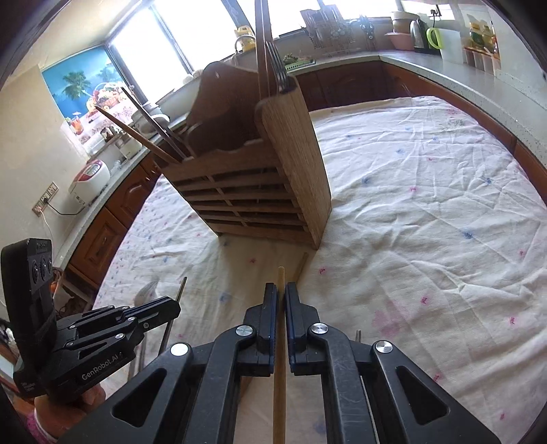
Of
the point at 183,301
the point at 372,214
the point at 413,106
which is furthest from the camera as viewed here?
the point at 413,106

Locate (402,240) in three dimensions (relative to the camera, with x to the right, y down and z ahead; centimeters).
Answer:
(11.1, 0.5, 16.5)

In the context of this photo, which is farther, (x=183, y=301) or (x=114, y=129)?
(x=114, y=129)

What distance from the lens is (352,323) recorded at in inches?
5.55

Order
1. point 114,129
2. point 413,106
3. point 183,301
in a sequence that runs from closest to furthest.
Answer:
point 183,301
point 413,106
point 114,129

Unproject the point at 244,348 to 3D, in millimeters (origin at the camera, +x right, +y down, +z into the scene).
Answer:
(-13, 44, 72)

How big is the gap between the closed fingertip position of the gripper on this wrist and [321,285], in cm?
5.6

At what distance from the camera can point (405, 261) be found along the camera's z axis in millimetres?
153

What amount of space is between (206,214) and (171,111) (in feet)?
6.705

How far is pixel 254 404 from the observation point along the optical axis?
0.406ft

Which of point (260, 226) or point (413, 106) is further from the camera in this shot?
point (413, 106)

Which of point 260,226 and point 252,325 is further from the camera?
point 260,226

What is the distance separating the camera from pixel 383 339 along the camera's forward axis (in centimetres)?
12.4

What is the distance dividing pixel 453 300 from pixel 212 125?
0.240m

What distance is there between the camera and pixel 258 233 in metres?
0.220

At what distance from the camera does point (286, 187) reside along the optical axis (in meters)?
0.147

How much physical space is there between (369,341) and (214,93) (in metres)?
0.250

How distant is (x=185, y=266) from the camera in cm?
25.4

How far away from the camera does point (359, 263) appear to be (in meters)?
0.170

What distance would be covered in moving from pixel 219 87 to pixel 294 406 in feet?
0.896

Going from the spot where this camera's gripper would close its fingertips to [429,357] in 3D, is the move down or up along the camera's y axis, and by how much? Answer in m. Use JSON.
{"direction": "down", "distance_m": 0.049}

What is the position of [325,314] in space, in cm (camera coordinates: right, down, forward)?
(3.8, 6.3, 15.4)

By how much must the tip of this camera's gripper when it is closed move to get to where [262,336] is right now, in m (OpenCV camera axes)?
(-0.007, 0.003, -0.054)

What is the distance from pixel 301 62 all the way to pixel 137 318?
134.9cm

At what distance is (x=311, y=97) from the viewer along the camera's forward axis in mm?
957

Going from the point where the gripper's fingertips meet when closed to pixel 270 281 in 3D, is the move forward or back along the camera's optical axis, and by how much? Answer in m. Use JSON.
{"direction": "forward", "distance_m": 0.064}

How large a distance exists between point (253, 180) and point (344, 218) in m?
0.104
